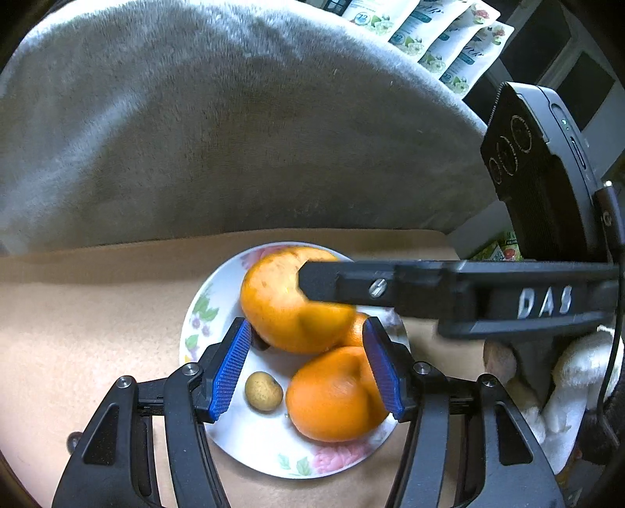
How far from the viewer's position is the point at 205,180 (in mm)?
124

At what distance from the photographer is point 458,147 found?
0.169 metres

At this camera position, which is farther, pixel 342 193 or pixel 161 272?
pixel 342 193

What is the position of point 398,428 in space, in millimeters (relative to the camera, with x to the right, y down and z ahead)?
(84, 152, 164)

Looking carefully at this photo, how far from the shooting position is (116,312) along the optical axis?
5.17 inches

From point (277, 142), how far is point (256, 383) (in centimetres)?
14.5

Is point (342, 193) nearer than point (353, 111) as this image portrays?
No

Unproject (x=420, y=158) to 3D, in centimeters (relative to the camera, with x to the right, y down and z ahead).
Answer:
(9.8, -8.6, 17.4)

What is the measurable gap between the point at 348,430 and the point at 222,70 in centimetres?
18.9

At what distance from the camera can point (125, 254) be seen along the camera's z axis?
0.148 m

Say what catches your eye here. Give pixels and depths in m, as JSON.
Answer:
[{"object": "plate", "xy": [250, 442], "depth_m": 0.111}]

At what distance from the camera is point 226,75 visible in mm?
76

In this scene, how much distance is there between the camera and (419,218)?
27.6cm

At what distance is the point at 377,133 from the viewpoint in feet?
0.458

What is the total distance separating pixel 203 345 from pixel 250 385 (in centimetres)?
3.8

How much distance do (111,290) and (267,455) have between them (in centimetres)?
15.9

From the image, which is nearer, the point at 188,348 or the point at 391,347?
the point at 391,347

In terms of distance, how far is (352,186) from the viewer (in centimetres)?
18.5
